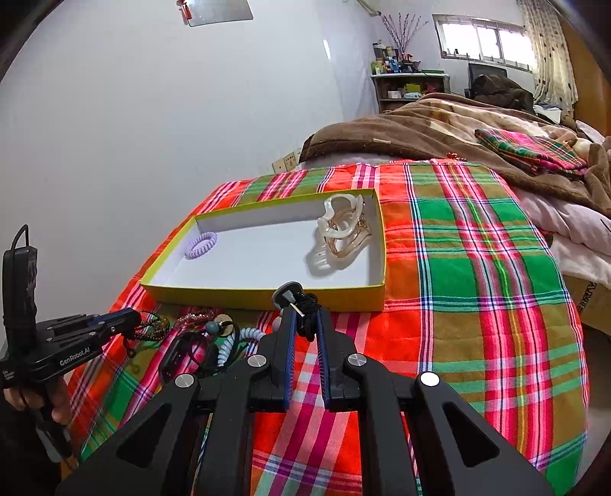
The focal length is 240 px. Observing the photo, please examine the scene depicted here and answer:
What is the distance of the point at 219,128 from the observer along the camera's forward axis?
89.2cm

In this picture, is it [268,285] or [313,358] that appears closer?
[313,358]

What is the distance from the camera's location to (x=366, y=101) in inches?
67.58

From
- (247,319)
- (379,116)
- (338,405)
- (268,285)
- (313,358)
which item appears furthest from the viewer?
(379,116)

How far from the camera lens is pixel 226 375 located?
68mm

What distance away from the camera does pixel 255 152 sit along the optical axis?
108.4 centimetres

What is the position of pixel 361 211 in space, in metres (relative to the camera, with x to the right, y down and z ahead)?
(0.054, -0.042, 0.217)

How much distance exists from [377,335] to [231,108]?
44.06 inches

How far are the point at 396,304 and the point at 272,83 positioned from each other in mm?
1292

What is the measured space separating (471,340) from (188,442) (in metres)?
0.180

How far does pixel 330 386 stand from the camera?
69mm

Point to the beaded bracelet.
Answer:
[153,329]

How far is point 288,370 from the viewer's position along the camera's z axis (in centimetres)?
7.5

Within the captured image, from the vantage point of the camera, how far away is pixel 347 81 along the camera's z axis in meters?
1.457

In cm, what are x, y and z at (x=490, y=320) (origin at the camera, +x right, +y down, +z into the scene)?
(14.7, 5.1, 13.6)

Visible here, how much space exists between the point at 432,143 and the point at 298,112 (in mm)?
1005

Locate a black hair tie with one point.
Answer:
(308, 310)

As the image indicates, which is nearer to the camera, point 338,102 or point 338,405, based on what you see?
point 338,405

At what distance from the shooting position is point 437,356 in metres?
0.135
